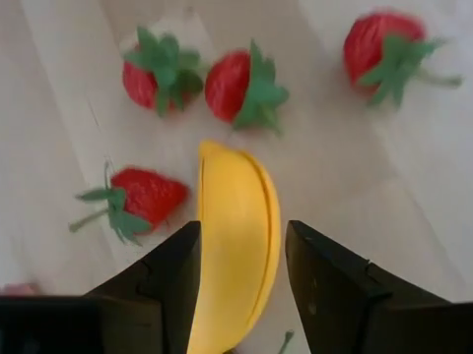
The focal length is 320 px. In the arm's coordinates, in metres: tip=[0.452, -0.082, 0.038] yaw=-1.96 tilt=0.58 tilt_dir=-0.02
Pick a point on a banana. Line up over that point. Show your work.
Banana: at (236, 250)
Where the gripper would land: (251, 236)
Offset right in the picture ≈ -0.007 m
Offset up in the picture ≈ -0.005 m
Picture right, in the arm's axes = (cos(yaw), sin(yaw)) = (cos(-1.96), sin(-1.96)) = (-0.379, -0.925)
Picture up, in the arm's axes = (-sin(yaw), cos(yaw)) = (0.925, -0.379)
Move = offset right × picture right + offset up × picture up = -0.007 × (-0.379, -0.925) + (-0.005) × (0.925, -0.379) = (-0.002, 0.008) m
Goal = tip + move = (0.452, -0.082) + (-0.002, 0.008) = (0.450, -0.074) m
Length of the move = √((-0.002)² + 0.008²) = 0.008 m
Lined up already (within 0.02 m)? 0.008 < 0.02, so yes
